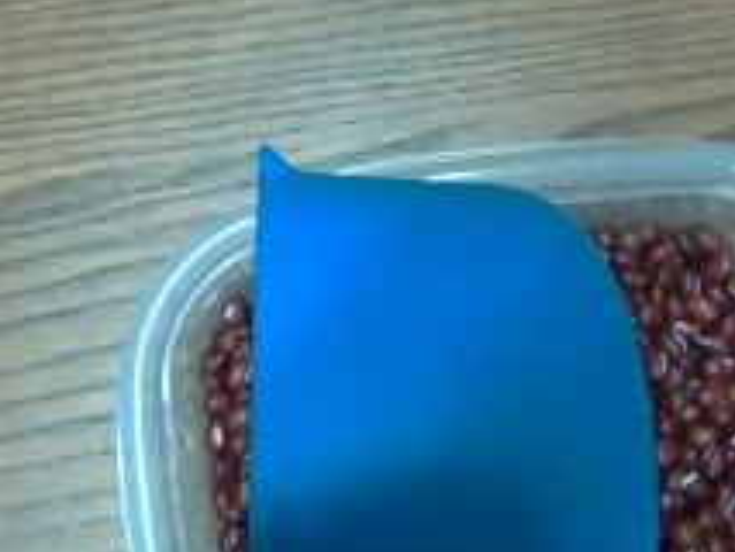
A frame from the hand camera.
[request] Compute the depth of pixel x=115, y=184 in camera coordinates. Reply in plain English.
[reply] The range from the camera to pixel x=115, y=184 is 11.9 inches.
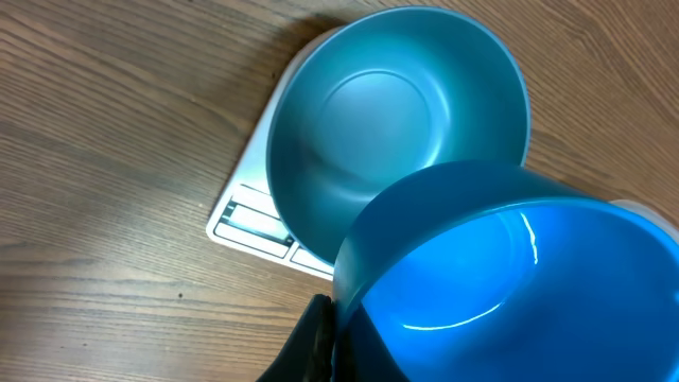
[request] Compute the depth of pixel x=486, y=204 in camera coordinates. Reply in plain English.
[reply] The range from the camera to pixel x=486, y=204 is 3.0 inches.
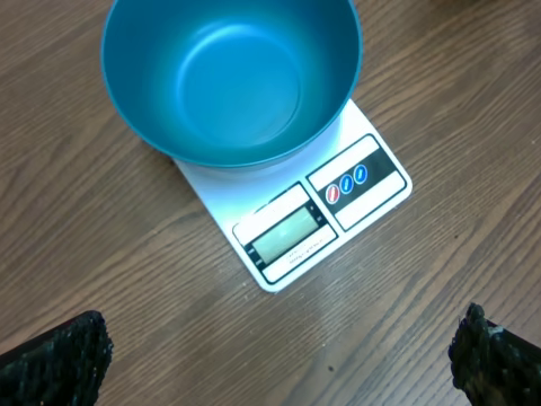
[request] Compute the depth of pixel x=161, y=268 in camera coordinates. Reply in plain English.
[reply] The range from the camera to pixel x=161, y=268 is 12.1 inches.
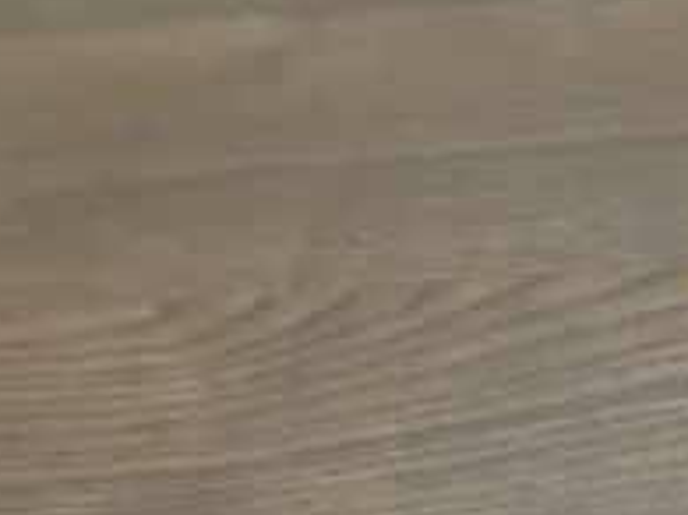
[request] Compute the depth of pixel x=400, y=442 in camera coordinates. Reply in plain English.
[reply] The range from the camera to pixel x=400, y=442 is 13.4 inches.
